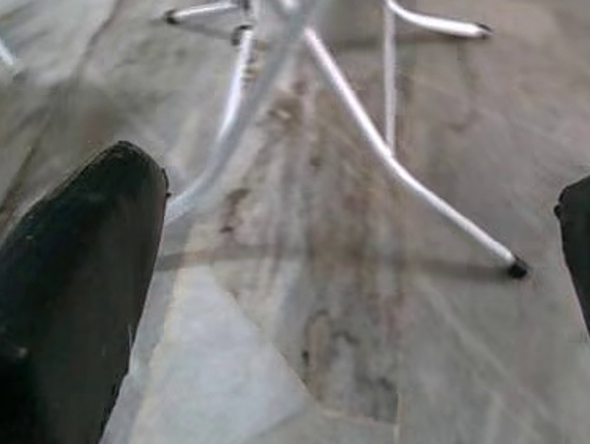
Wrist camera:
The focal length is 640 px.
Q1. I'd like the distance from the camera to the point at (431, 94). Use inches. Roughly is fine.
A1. 42 in

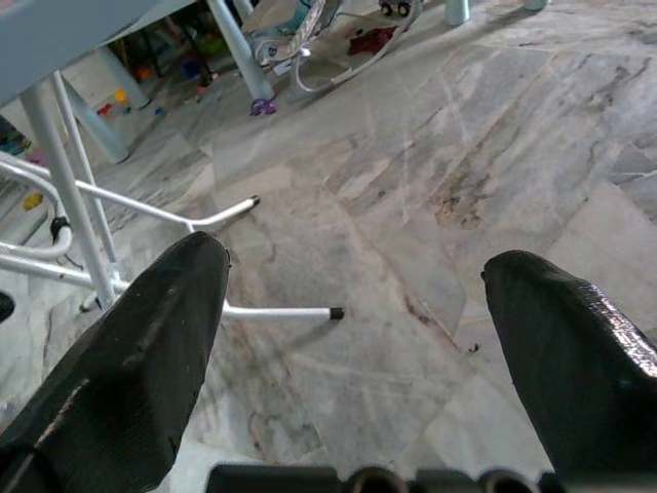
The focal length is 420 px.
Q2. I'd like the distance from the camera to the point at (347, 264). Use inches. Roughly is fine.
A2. 39 in

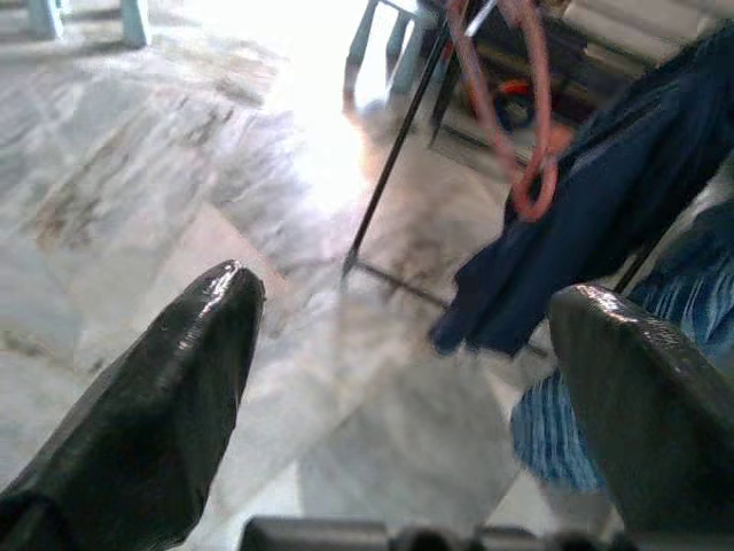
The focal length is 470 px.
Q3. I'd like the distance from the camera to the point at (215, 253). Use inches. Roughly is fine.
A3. 41 in

